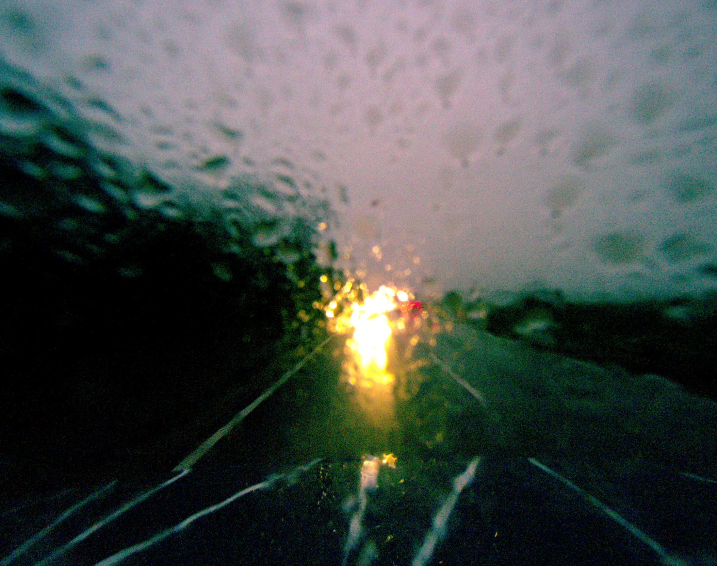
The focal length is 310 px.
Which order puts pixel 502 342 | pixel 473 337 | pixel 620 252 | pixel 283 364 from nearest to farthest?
pixel 620 252
pixel 283 364
pixel 502 342
pixel 473 337

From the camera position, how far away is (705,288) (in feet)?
5.34

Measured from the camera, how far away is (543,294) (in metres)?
17.6

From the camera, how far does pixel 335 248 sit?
987 inches

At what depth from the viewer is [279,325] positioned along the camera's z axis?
2214 centimetres

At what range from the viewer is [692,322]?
29.6m

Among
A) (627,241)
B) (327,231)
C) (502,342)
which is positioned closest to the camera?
(627,241)

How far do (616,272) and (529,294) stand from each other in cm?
1703

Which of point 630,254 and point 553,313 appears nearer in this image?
point 630,254

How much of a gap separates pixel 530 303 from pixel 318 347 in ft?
42.7

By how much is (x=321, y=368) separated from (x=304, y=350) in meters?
3.70

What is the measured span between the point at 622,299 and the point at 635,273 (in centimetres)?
27

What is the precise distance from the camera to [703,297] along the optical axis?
1.75 metres

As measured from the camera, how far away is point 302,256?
94.6 ft

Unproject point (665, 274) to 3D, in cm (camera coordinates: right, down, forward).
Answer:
(185, -5, 179)

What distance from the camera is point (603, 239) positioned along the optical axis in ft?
6.63

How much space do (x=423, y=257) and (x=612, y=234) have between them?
4.10 feet

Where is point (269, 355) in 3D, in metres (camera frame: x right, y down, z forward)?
(-3.07, 2.51, 10.72)

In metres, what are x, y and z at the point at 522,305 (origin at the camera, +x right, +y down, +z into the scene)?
(9.90, 1.34, 18.22)

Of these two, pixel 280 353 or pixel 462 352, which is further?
pixel 280 353

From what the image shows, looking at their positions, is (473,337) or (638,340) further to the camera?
(638,340)

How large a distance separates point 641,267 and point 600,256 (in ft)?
1.06

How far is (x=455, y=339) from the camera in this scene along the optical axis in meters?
12.2
